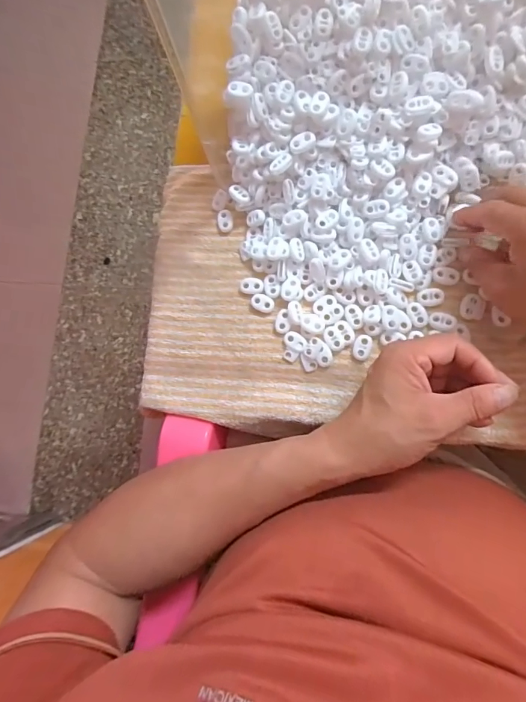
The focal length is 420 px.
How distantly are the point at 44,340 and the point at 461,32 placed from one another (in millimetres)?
1383

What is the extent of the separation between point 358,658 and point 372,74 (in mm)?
390

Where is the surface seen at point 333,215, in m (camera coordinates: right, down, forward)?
(0.061, -0.119, 0.354)

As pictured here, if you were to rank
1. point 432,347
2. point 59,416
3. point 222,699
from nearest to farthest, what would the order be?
point 222,699 → point 432,347 → point 59,416

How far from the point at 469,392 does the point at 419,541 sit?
0.10 m

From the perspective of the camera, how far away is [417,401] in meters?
0.29

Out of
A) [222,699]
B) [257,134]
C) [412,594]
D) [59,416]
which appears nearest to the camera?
[222,699]

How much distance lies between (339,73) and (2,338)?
127.8cm

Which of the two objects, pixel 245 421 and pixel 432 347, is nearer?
pixel 432 347

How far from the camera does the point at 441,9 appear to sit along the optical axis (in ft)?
0.98

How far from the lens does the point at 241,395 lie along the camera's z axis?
1.267ft

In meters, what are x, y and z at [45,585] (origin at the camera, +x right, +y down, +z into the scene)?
(-0.158, 0.167, 0.326)

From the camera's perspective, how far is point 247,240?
0.39m

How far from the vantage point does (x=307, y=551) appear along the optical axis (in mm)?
305

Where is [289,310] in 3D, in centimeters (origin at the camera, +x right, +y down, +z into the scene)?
(2.4, -3.7, 37.4)

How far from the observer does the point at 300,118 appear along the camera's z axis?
13.10 inches

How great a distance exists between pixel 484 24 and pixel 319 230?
0.650 ft

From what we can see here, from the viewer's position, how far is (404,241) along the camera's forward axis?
356mm

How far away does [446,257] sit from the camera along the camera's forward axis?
35.9cm

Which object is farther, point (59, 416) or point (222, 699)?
point (59, 416)

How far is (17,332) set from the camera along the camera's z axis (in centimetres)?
128.2

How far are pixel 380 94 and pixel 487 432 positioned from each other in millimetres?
288
